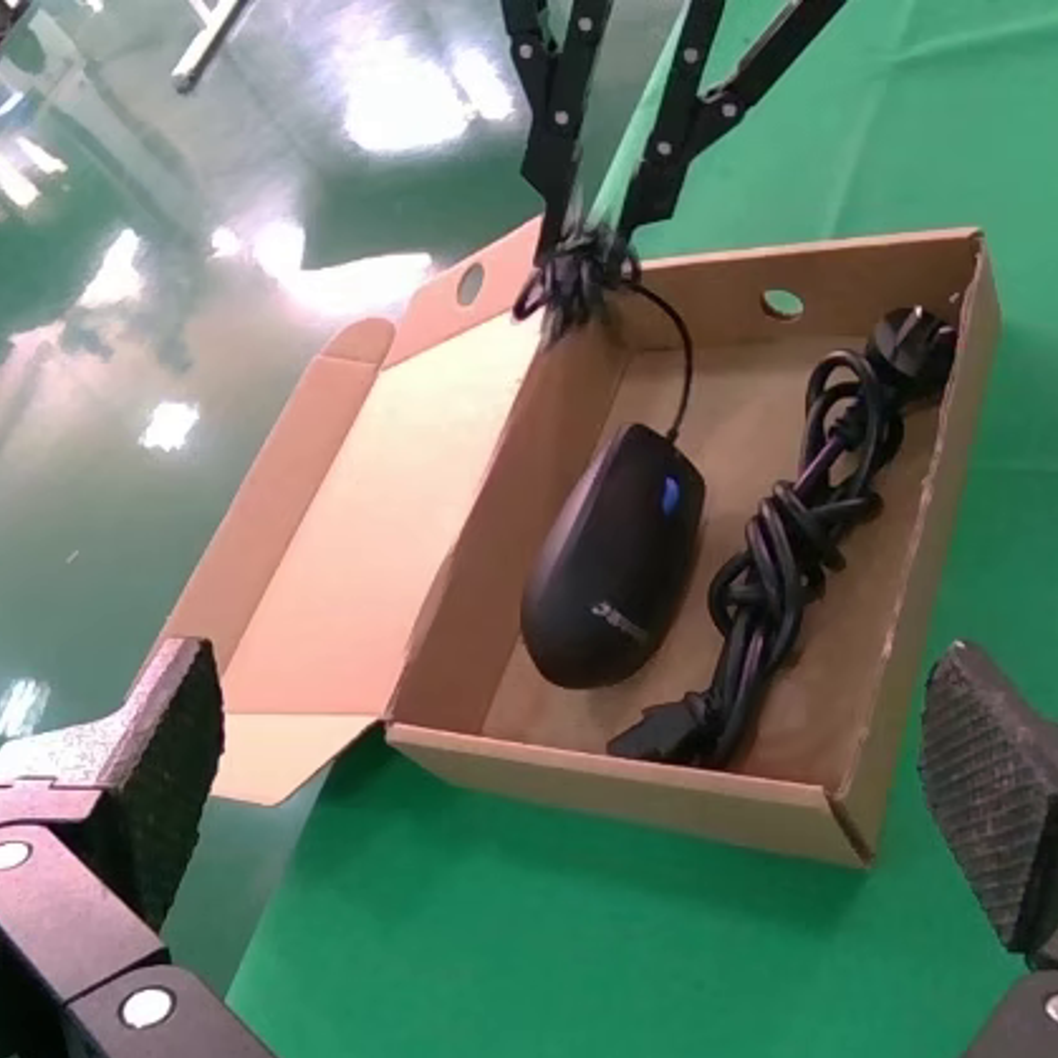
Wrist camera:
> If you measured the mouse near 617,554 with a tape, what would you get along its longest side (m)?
It comes to about 0.116 m.
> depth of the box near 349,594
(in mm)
Looks like 577 mm.
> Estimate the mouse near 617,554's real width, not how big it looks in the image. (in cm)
About 6.1 cm, judging by the image.
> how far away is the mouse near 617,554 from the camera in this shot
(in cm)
The depth is 44.2 cm.
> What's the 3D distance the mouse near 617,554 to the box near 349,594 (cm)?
About 18.6 cm, straight-line.
